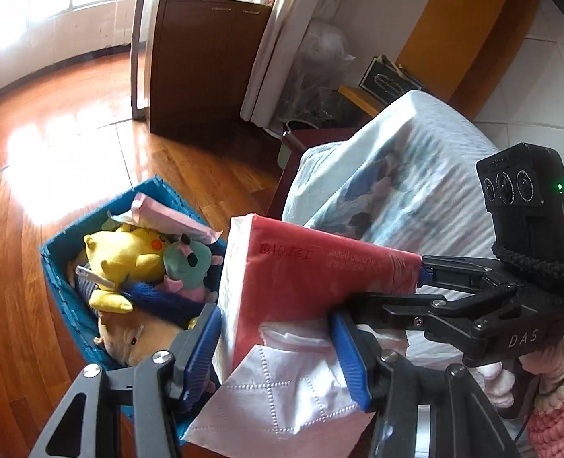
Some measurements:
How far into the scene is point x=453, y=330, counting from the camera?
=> 78 mm
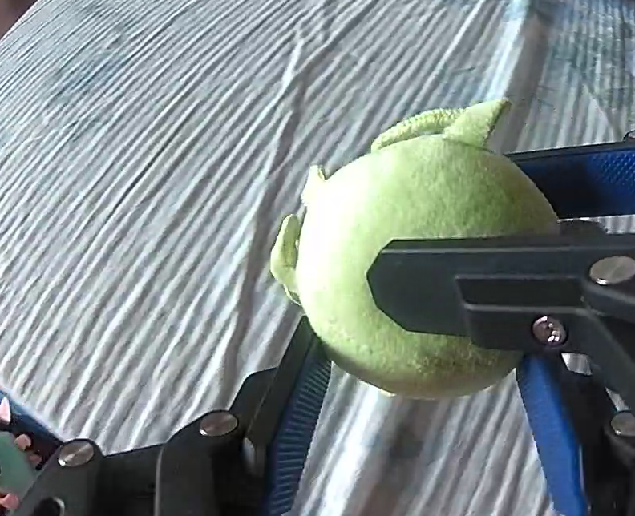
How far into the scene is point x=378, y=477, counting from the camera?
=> 203 mm
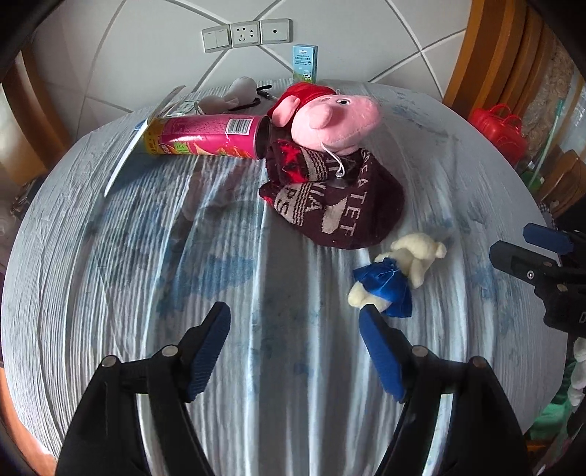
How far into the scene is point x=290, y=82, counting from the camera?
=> 473 mm
